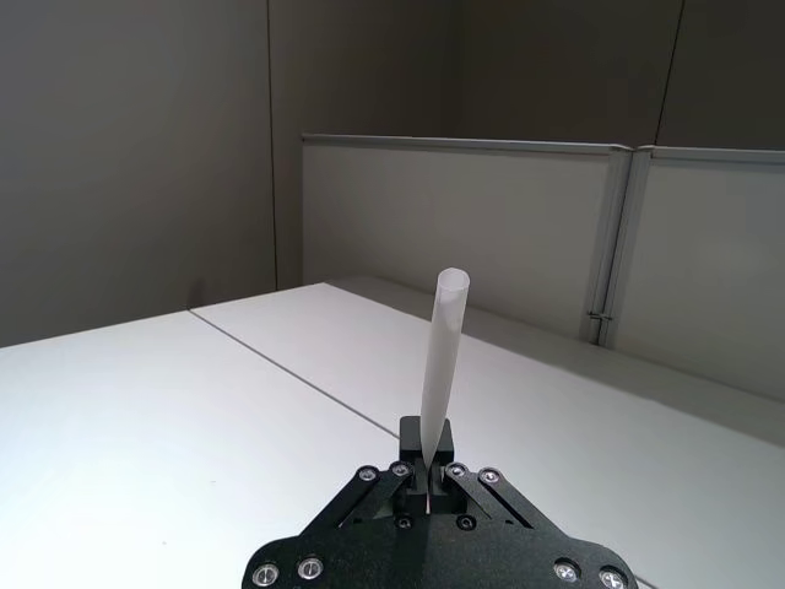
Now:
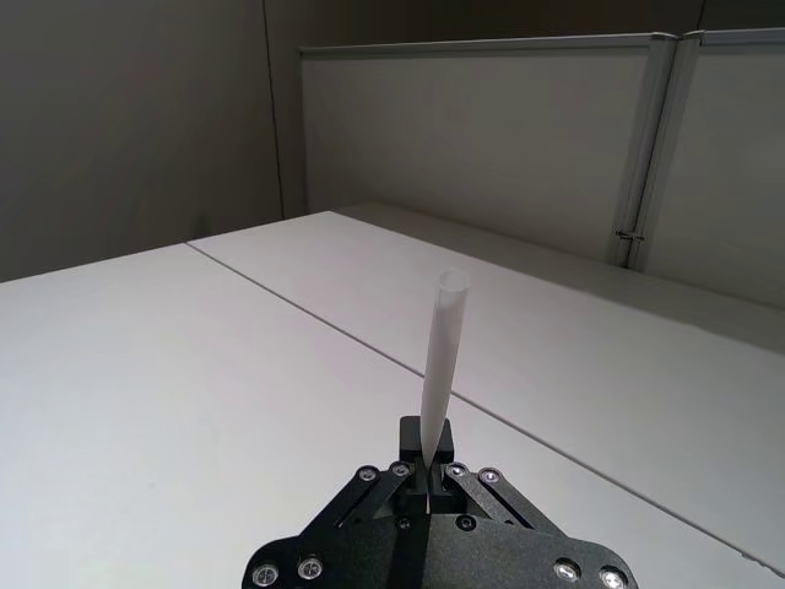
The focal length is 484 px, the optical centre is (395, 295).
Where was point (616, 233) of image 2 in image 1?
[587, 314]
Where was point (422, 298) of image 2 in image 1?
[409, 370]
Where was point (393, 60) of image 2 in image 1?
[387, 152]
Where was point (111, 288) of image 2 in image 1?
[117, 352]
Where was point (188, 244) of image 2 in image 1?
[190, 312]
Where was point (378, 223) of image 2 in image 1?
[369, 297]
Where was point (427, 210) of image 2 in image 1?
[415, 286]
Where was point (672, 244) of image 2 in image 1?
[637, 326]
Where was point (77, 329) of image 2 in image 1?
[87, 390]
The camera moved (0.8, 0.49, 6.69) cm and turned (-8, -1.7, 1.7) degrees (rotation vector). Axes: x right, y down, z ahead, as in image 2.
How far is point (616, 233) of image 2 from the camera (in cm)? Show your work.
Match in image 1: (587, 314)
Lens distortion: small
Corrected for the turn = (587, 314) rotated by (8, 1.7, -1.7) degrees = (604, 240)
Disparity in x = 604 − 616 = -12 px
Pixels from centre = 604 − 395 = 209 px
Depth = (focal length × move right − pixels from centre × move ahead) / disparity = (484 × 0.8 − 209 × 6.69) / (-12) = (387.2 − 1398.21) / (-12) = -1011.01 / (-12) = 84.3 cm
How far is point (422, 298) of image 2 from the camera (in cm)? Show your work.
Match in image 1: (409, 370)
Lens distortion: small
Corrected for the turn = (409, 370) rotated by (8, 1.7, -1.7) degrees = (424, 301)
Disparity in y = 301 − 298 = 3 px, too small to triangulate
Depth by eye ≈ 68.8 cm
